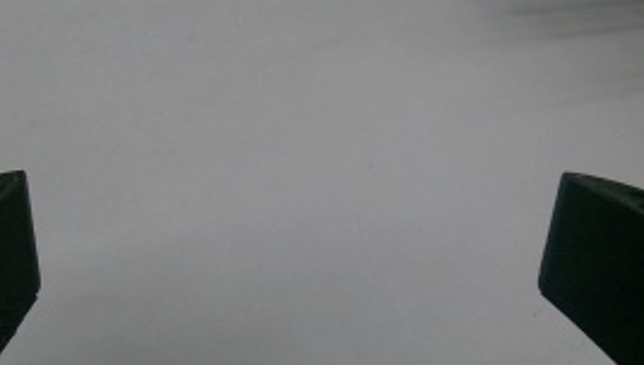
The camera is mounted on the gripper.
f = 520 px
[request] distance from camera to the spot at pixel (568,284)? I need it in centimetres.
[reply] 9.7 centimetres.
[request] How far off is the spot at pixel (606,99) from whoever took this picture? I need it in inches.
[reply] 11.3 inches.
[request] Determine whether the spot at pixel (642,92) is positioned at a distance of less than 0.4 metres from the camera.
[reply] Yes.
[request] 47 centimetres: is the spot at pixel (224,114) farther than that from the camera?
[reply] No.
